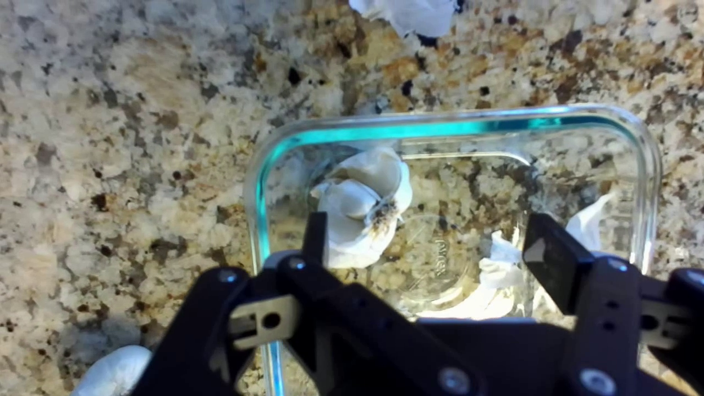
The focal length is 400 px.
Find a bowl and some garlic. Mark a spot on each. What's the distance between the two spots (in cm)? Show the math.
Bowl: pixel (504, 164), depth ≈ 21.8 cm
Garlic: pixel (363, 193), depth ≈ 18.4 cm
Offset across the image ≈ 7.9 cm
Depth offset = 21.8 − 18.4 = 3.4 cm
Total distance = √(offset across the image² + depth offset²) = √(7.9² + 3.4²) = 8.6 cm
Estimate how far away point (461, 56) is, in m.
0.206
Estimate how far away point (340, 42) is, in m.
0.204
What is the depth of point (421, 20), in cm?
19.6
